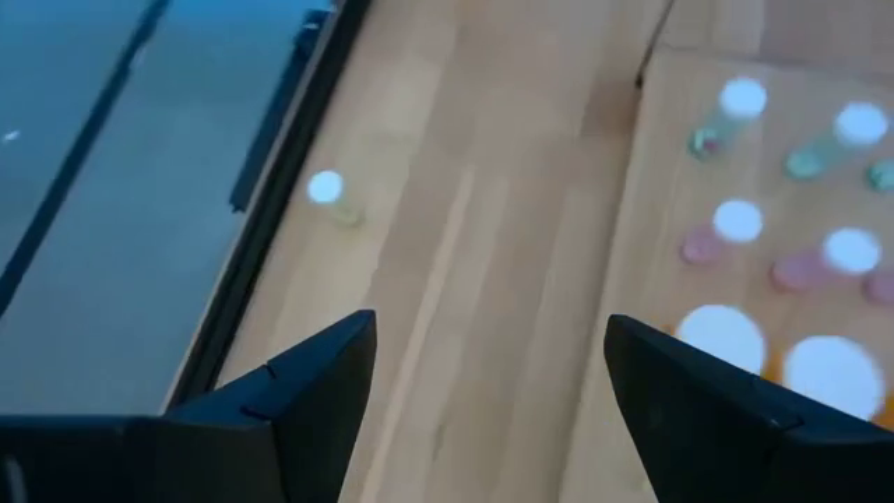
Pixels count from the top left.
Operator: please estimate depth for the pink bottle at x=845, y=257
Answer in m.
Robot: around 0.257 m
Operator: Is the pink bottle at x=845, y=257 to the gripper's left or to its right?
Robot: right
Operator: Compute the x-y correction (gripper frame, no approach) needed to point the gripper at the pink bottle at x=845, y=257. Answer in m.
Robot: 0.216 m to the right, 0.033 m down
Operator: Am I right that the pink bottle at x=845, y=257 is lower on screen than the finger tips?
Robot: no
